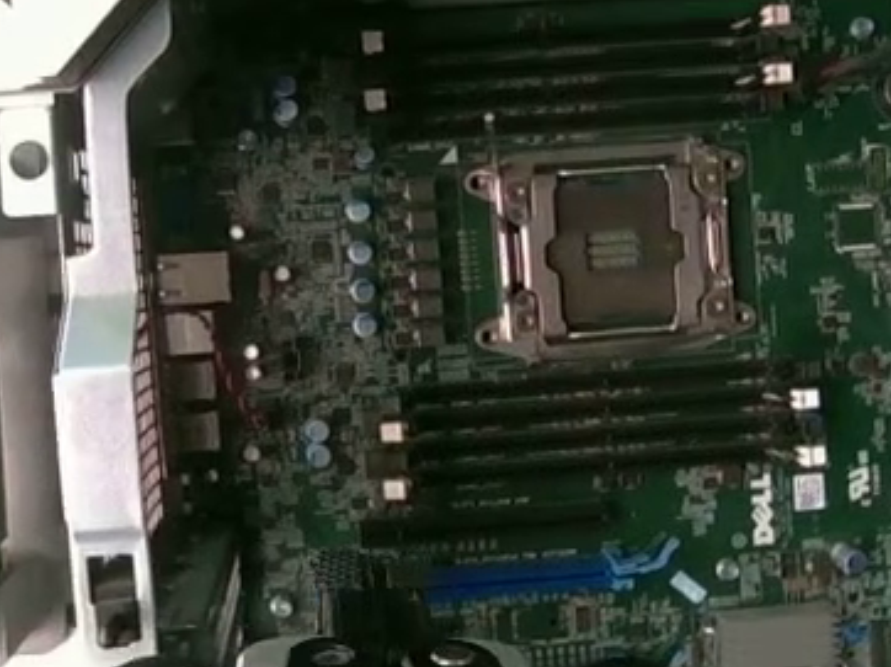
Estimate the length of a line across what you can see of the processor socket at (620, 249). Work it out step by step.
Physical span ≈ 8.4 cm
Opposite edges: (498, 258), (726, 243)
Span in pixels = √((726 - 498)² + (258 - 243)²) = 228 px
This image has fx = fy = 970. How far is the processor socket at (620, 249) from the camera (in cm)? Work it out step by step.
Depth = focal length · physical span / span in pixels = 970 · 8.4 / 228 = 35.7 cm
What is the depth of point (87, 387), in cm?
20.4
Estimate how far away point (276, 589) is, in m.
0.36
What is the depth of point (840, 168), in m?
0.36
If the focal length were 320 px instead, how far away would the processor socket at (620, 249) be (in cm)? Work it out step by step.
Depth = focal length · physical span / span in pixels = 320 · 8.4 / 228 = 11.8 cm
